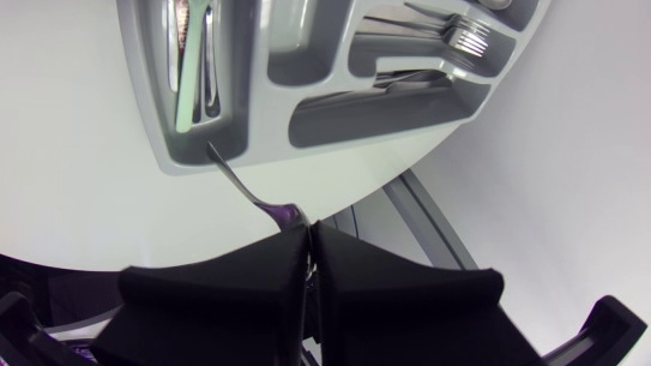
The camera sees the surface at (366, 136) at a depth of 23.6 centimeters.
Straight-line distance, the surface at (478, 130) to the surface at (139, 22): 66.5 centimeters.
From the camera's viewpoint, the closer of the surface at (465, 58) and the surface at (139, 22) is the surface at (139, 22).
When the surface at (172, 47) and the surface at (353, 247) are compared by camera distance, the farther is the surface at (172, 47).
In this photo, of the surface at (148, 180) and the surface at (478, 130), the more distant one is the surface at (478, 130).
